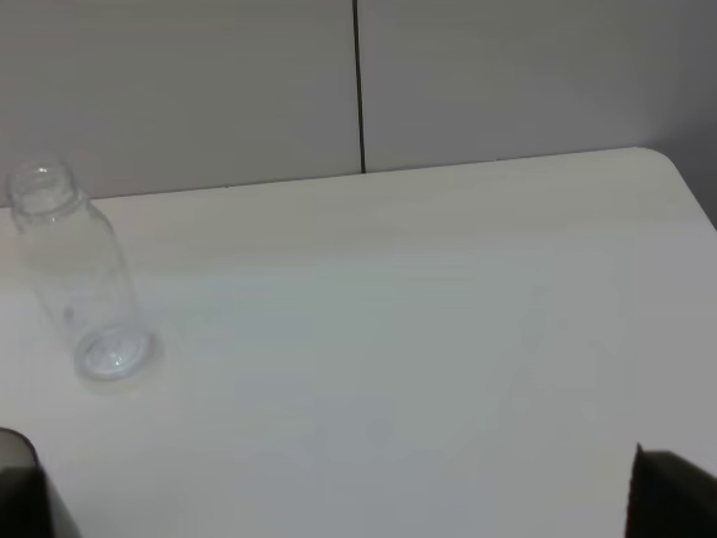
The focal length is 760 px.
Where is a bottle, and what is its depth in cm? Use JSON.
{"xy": [79, 289], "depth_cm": 51.0}
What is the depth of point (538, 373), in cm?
53.1
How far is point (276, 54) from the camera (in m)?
0.647
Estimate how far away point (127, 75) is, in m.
0.658
